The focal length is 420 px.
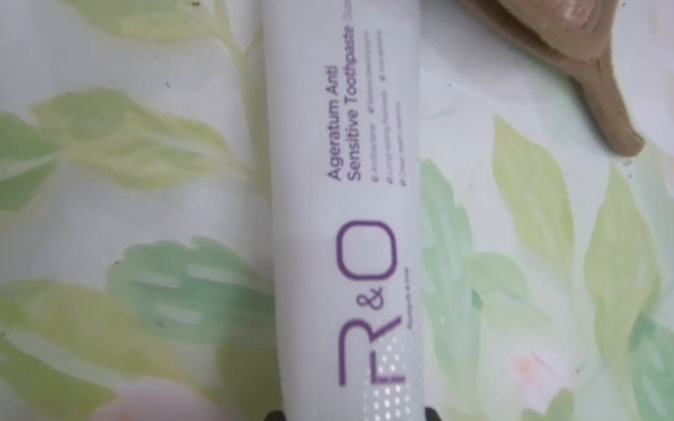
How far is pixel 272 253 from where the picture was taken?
0.105 m

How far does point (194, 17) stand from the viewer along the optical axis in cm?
10.8

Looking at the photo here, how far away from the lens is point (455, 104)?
0.384 feet

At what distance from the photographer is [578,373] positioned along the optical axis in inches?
4.54

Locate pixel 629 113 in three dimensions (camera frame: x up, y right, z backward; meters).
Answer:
(0.029, 0.093, -0.126)

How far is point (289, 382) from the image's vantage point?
0.282ft

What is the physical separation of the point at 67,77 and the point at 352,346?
89 mm

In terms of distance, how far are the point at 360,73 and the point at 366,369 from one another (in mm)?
62

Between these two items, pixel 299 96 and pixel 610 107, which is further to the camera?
pixel 610 107

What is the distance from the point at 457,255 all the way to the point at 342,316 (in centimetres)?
4.3

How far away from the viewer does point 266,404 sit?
3.99 inches

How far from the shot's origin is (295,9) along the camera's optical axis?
0.101 m

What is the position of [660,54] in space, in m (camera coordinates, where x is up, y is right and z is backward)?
(0.048, 0.107, -0.130)

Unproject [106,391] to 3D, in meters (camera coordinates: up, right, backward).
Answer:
(-0.038, -0.052, -0.098)

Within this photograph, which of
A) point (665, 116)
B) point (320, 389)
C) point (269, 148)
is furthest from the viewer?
point (665, 116)

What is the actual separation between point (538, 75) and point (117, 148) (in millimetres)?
118

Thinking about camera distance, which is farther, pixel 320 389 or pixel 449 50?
pixel 449 50

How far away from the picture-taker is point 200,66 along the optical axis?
107mm

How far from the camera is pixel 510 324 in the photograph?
0.373ft

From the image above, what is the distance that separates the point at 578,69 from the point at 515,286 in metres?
0.062

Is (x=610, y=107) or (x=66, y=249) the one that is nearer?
(x=66, y=249)

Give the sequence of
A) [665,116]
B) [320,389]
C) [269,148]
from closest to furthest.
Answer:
1. [320,389]
2. [269,148]
3. [665,116]

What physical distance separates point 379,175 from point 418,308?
2.9 cm
